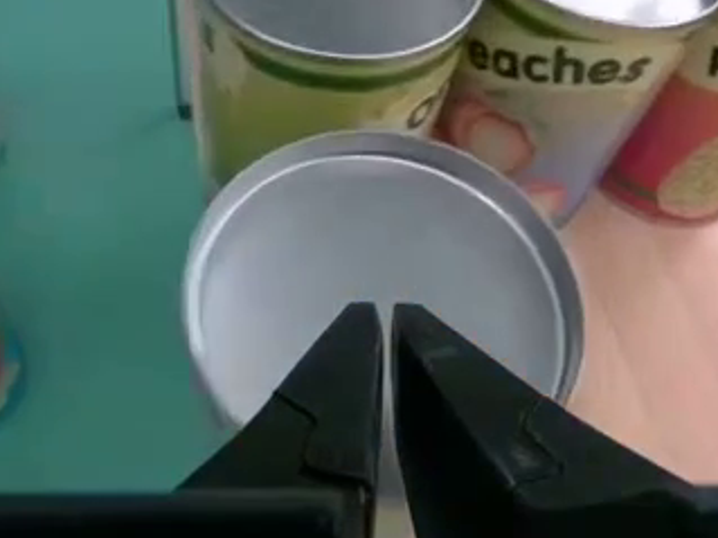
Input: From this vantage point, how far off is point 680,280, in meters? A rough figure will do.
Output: Approx. 0.25 m.
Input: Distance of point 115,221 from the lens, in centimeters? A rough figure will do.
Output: Approx. 39 cm.
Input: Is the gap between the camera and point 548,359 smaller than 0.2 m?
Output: Yes.
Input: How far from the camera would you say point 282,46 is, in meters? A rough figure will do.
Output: Approx. 0.15 m.
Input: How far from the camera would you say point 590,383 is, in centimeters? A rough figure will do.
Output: Approx. 23 cm.
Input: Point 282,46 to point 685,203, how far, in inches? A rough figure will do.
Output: Approx. 7 in.
